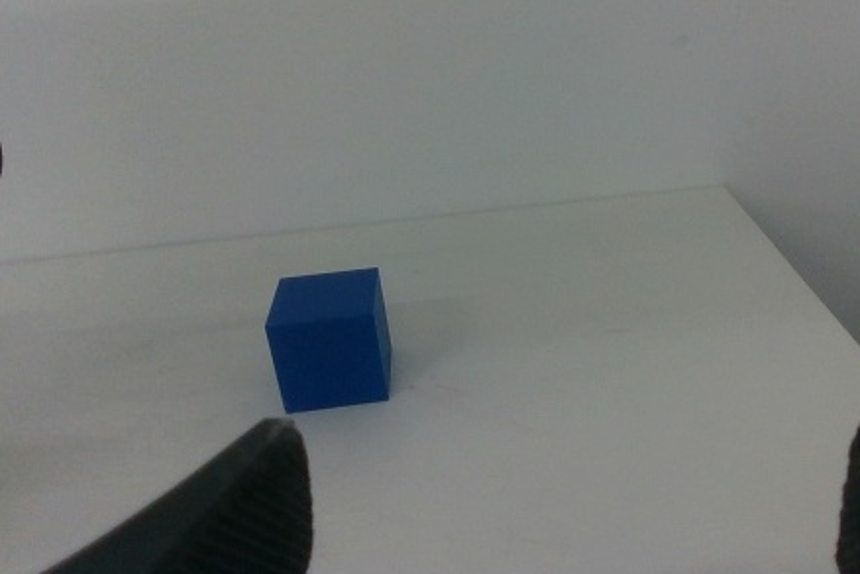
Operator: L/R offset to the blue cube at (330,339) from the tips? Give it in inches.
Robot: 4.1 inches left
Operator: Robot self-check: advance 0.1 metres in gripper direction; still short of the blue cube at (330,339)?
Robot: Yep
